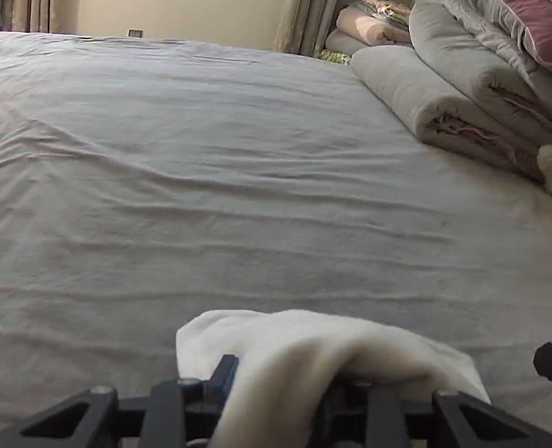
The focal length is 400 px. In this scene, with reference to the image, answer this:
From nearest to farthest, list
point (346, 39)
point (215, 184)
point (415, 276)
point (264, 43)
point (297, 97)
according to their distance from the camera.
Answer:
point (415, 276) < point (215, 184) < point (297, 97) < point (346, 39) < point (264, 43)

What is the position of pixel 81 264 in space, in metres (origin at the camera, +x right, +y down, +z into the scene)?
(-0.166, 0.031, 0.309)

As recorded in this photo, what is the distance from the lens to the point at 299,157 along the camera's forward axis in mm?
587

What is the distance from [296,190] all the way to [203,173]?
11.5 centimetres

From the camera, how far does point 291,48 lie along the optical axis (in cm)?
223.9

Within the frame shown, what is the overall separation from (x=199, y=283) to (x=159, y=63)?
33.14 inches

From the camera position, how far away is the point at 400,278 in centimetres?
38.5

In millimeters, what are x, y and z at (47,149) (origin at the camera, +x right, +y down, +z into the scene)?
(-304, -108, 466)

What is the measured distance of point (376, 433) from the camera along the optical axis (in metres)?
0.073

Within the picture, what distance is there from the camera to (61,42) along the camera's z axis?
3.653 ft

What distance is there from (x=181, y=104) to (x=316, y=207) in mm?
381

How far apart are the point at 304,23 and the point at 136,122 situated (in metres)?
1.932

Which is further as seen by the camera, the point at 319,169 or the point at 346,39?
the point at 346,39

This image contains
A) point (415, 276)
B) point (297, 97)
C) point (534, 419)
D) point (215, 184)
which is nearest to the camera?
point (534, 419)

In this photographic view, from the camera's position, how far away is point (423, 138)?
79.6cm

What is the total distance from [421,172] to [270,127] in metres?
0.265

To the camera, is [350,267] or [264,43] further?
[264,43]

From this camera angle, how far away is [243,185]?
46.9 cm

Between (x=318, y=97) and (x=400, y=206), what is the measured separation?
493 millimetres

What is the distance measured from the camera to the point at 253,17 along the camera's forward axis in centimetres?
222.0

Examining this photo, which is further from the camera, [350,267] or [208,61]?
[208,61]

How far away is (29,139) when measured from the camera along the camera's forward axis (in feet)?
1.581

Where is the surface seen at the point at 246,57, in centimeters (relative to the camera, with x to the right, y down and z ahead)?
(-9.4, -53.7, 119.7)
